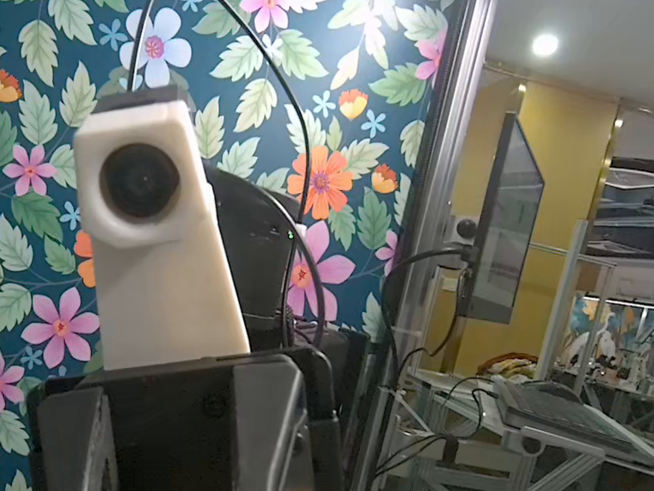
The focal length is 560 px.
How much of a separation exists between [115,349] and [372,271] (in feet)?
2.08

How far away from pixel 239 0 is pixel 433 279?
0.42 metres

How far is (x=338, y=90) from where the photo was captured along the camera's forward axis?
2.573 feet

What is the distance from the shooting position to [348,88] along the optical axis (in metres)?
0.79

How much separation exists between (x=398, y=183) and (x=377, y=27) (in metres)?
0.19

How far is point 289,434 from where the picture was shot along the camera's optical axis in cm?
15.5

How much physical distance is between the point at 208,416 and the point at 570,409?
81.9 centimetres

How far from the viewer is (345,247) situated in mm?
794

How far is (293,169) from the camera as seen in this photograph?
2.515 ft

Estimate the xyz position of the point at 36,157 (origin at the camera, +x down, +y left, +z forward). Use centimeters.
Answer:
(-10.6, 36.5, 65.5)

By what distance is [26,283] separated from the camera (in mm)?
654

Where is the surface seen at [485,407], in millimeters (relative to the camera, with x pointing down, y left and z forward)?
(206, -201, 794)

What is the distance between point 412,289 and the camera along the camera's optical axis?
792 millimetres

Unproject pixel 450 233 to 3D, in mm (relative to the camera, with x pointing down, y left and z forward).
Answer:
(-9, -151, 811)

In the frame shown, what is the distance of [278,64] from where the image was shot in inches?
29.71

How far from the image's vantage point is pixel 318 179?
77.8cm

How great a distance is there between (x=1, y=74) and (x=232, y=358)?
0.63 m
